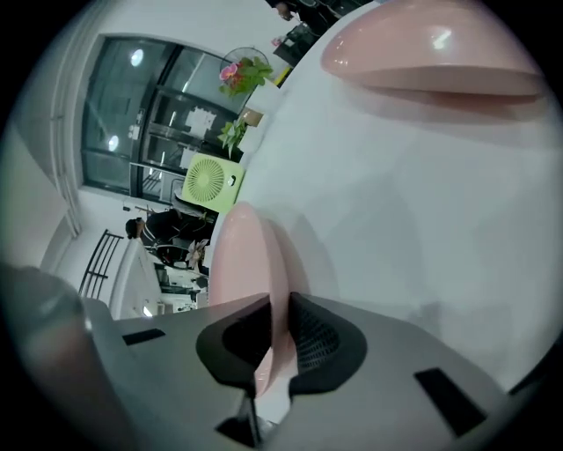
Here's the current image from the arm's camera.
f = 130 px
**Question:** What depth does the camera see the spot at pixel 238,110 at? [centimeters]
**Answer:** around 229.6 cm

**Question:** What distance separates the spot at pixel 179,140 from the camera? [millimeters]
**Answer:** around 2213 mm

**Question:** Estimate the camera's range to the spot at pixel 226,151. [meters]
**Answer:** around 2.855 m

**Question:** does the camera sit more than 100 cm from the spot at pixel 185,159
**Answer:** yep

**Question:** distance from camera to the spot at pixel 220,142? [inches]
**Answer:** around 103.9 in

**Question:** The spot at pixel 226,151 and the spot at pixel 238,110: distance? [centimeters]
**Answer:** around 101.0 cm

